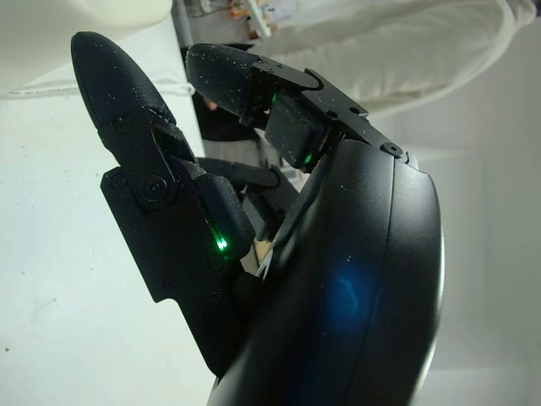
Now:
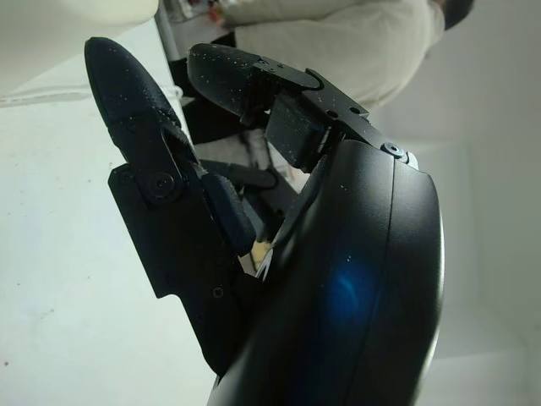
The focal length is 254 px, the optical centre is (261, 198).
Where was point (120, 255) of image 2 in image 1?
[123, 248]
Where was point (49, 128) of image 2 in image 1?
[60, 122]
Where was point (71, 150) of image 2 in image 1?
[81, 143]
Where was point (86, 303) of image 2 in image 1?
[87, 294]
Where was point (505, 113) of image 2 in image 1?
[522, 125]
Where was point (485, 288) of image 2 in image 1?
[490, 302]
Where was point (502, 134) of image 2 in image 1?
[518, 145]
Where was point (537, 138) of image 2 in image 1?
out of view
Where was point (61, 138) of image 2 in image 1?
[71, 131]
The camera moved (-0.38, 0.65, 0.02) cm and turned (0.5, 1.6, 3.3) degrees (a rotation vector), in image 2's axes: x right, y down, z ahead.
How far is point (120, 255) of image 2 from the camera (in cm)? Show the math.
Same point in image 1: (123, 248)
Lens distortion: small
Corrected for the turn = (123, 248) rotated by (-0.5, -1.6, -3.3) degrees = (117, 259)
Disparity in y = 259 − 255 = 4 px, too small to triangulate
Depth ≈ 30.9 cm
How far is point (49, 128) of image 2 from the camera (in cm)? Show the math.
Same point in image 1: (60, 122)
Lens distortion: small
Corrected for the turn = (60, 122) rotated by (-0.5, -1.6, -3.3) degrees = (45, 135)
Disparity in y = 135 − 128 = 7 px, too small to triangulate
Depth ≈ 25.4 cm
